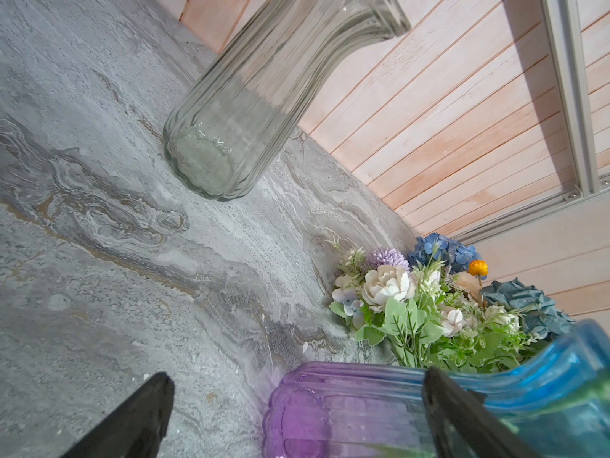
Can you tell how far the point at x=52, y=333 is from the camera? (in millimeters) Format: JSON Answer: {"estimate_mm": 146}
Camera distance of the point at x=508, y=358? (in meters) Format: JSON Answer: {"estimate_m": 0.352}
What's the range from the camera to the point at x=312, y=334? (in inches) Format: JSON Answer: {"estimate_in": 11.6}
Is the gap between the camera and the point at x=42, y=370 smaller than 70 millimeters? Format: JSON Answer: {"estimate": false}
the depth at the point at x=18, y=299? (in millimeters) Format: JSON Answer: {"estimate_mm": 142}
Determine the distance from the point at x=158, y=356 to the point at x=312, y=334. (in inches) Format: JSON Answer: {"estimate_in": 6.5}
